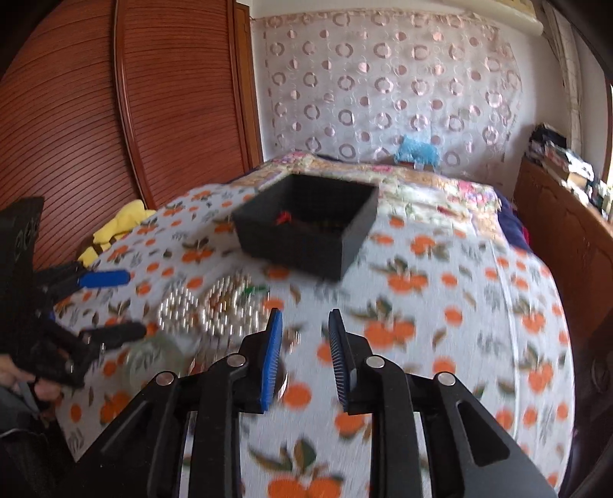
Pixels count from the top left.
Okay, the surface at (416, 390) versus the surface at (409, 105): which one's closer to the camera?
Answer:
the surface at (416, 390)
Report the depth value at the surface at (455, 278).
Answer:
about 21.9 centimetres
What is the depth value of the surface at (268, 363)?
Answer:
about 8.1 centimetres
